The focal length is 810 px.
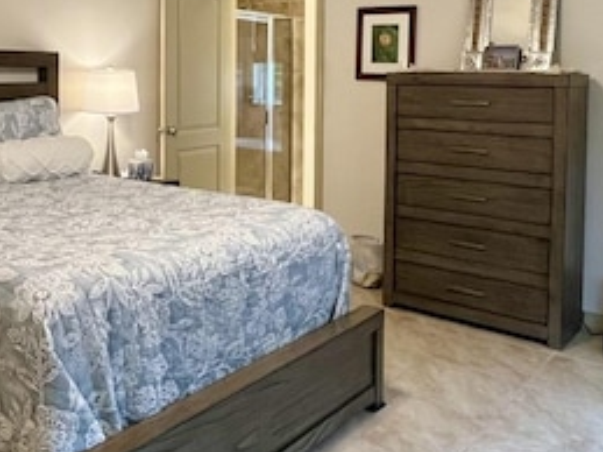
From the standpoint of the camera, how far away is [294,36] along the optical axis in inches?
292

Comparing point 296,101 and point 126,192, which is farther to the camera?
point 296,101

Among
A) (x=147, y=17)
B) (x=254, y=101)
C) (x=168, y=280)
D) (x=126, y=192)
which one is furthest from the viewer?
(x=254, y=101)

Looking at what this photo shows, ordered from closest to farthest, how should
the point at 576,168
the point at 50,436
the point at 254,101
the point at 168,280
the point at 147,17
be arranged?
the point at 50,436 < the point at 168,280 < the point at 576,168 < the point at 147,17 < the point at 254,101

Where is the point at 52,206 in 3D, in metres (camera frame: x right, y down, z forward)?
(-1.03, -0.08, 3.23)

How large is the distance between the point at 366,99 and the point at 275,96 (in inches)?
83.9

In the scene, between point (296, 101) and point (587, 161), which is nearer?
point (587, 161)

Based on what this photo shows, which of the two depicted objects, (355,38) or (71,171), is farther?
(355,38)

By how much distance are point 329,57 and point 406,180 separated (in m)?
1.25

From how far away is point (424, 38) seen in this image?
5.02 m

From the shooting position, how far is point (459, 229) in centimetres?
450

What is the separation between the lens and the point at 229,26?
19.6 ft

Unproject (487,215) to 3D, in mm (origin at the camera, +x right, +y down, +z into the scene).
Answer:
(959, -49, 4381)

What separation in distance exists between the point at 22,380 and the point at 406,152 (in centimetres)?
306

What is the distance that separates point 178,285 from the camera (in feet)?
7.64

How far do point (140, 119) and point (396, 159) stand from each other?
5.83ft

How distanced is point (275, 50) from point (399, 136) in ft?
9.81

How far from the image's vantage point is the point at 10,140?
13.2 feet

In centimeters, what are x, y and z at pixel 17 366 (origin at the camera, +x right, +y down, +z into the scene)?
(-72, 36, 196)

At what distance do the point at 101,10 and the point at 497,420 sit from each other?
3348 mm

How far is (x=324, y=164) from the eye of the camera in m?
5.56

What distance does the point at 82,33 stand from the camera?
484 cm

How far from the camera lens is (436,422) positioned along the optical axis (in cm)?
326
